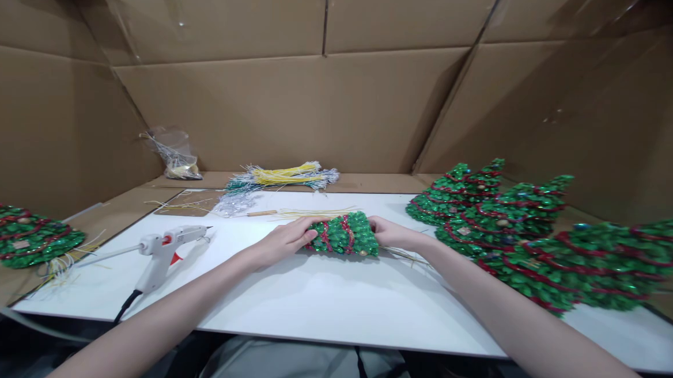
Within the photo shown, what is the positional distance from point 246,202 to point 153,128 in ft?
1.677

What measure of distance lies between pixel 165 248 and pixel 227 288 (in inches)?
4.92

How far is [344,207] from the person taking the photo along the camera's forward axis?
0.489 m

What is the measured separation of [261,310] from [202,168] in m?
0.692

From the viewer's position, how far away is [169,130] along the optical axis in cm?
50.6

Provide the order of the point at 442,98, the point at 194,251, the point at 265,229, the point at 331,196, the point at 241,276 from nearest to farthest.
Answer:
the point at 241,276, the point at 194,251, the point at 265,229, the point at 331,196, the point at 442,98

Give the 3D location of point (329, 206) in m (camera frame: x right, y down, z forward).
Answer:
(-0.021, 0.062, 0.480)

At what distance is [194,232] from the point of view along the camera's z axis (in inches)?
10.30

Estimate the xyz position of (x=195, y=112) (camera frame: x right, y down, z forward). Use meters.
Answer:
(-0.449, -0.332, 0.492)

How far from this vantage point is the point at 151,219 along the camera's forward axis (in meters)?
0.338

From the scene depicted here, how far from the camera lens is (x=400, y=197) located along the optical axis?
567 millimetres

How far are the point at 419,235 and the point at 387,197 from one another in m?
0.265

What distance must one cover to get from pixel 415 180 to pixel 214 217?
0.644 meters

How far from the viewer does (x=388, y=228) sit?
313 mm

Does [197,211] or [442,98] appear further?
[442,98]

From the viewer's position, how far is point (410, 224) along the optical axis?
455mm

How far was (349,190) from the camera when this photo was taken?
0.577 metres

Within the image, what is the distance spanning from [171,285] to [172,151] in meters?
0.610

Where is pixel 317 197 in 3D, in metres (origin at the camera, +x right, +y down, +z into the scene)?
(-0.056, 0.032, 0.524)

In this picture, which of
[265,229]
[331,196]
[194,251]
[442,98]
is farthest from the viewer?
[442,98]

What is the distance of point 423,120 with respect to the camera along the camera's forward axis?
624 millimetres

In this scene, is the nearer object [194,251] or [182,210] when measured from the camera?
[194,251]
